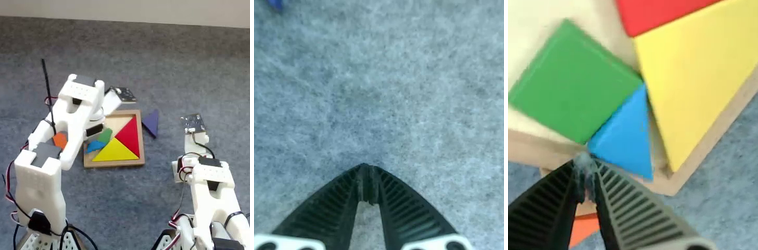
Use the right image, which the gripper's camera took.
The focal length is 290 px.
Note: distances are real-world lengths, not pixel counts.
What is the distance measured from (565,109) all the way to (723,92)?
6.2 cm

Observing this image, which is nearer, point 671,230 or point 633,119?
point 671,230

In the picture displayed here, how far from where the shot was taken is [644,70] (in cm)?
10.6

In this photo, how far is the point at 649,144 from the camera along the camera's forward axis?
124mm

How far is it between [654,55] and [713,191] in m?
0.095

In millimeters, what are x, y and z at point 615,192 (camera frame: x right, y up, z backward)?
(-6, -24, -103)

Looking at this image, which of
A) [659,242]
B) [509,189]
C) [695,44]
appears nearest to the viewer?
[659,242]

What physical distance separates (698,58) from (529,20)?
6.0cm

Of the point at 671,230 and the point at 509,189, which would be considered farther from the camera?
the point at 509,189

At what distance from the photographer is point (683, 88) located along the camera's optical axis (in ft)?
0.375

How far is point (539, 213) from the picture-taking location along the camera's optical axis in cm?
9.2

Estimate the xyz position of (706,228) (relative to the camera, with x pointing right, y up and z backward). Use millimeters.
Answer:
(44, -63, -186)

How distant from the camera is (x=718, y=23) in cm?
10.2

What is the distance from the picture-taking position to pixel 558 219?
0.300 ft

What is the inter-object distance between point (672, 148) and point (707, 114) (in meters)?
0.021

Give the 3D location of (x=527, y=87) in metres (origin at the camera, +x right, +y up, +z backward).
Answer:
(-0.036, 0.013, -0.098)

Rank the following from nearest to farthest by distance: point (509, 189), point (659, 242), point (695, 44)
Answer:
point (659, 242) → point (695, 44) → point (509, 189)

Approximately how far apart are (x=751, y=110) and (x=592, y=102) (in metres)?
0.074

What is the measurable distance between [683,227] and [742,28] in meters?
0.069

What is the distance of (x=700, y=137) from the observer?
13.2 centimetres

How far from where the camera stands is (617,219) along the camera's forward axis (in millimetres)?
92

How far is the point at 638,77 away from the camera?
0.353 ft

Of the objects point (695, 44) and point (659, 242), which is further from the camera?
point (695, 44)
